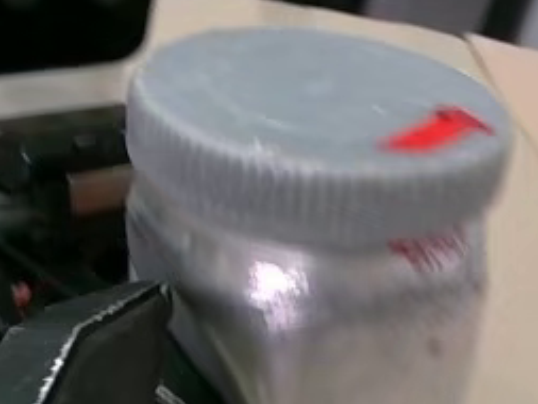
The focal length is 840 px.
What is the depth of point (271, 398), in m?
0.112
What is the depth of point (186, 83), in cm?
12.7
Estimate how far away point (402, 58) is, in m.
0.152
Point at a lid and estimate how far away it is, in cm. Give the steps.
Location: (317, 124)
Edges: (127, 105), (502, 172)
Size in pixels = √((502 - 127)² + (172 - 105)²) = 381 px
Real size ≈ 5.4 cm
Depth = focal length · real size / size in pixels = 840 · 5.4 / 381 = 11.9 cm
